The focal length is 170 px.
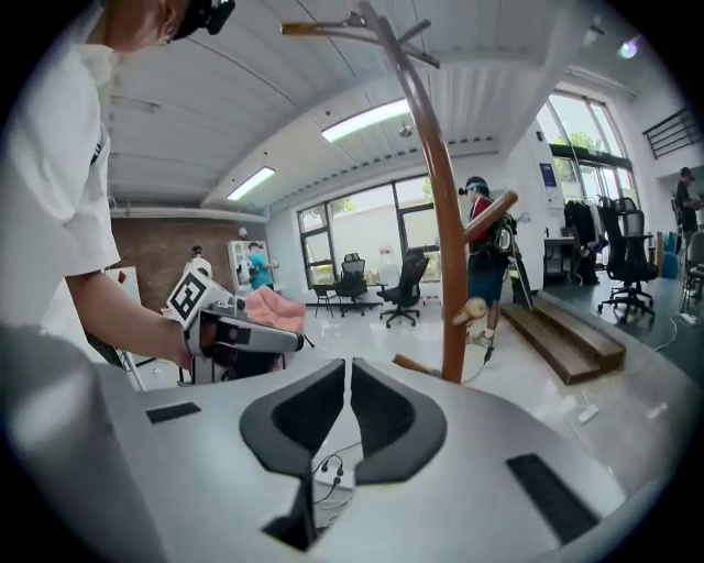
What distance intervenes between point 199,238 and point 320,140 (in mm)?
3313

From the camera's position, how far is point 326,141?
2137mm

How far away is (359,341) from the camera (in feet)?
7.06

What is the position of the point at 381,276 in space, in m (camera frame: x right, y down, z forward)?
(0.533, -0.037, 3.056)

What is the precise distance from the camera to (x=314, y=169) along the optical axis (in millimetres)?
2934

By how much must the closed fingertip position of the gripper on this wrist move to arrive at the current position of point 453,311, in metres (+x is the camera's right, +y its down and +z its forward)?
(0.142, -0.009, 0.094)

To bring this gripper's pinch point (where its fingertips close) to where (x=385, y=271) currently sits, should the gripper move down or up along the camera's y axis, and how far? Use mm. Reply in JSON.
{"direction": "up", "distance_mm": 191}

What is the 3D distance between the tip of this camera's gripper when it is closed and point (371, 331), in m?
2.41

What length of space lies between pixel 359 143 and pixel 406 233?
195.0 centimetres

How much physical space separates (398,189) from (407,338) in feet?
9.65

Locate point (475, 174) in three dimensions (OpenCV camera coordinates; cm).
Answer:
(224.8, -190.5, 232.6)

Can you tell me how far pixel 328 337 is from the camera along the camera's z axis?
240.5 cm

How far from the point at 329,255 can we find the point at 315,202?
1403 millimetres

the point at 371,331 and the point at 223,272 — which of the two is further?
the point at 223,272

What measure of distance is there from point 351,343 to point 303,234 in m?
3.36

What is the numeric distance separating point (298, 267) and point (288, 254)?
1.582ft

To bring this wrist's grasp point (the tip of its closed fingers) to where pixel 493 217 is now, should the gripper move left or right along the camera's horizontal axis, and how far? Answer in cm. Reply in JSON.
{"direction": "right", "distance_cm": 18.2}

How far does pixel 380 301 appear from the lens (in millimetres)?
3339

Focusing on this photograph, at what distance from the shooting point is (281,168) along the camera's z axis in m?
2.63

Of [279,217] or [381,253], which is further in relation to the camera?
[279,217]

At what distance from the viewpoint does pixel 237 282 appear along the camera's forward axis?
11.733 ft

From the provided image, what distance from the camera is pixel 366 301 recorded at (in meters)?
3.44

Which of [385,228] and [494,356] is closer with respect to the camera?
[494,356]

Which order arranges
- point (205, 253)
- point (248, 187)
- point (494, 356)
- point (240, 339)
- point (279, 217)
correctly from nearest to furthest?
point (240, 339)
point (494, 356)
point (248, 187)
point (205, 253)
point (279, 217)

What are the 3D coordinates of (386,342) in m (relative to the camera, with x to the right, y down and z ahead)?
(0.432, 0.809, 2.000)

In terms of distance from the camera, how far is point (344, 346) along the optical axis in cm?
205.1

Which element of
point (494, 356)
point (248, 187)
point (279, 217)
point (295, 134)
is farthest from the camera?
point (279, 217)
